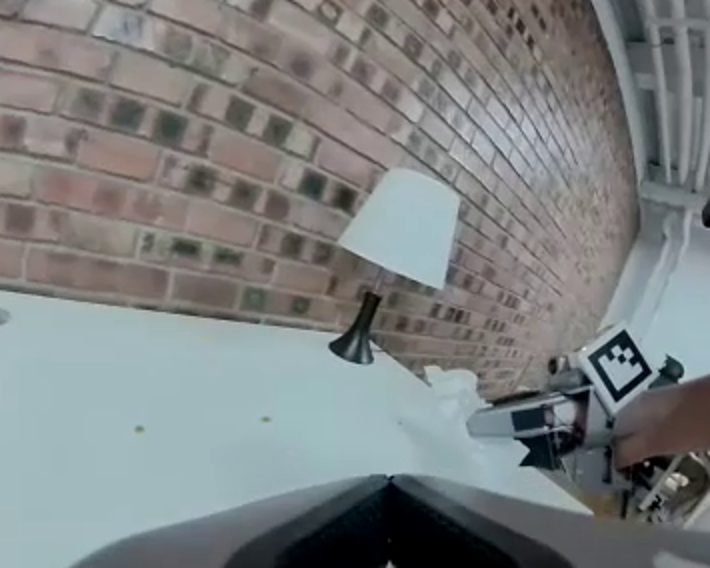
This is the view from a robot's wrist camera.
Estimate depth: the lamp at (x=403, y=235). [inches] Its depth is about 19.4 in.
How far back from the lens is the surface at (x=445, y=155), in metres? It's about 0.719 m away.
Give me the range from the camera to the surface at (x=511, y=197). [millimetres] That's 924 mm.
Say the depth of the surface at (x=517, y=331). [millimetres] It's 1296 mm away.
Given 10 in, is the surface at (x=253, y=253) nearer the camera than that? No.
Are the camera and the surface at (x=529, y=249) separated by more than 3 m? No.
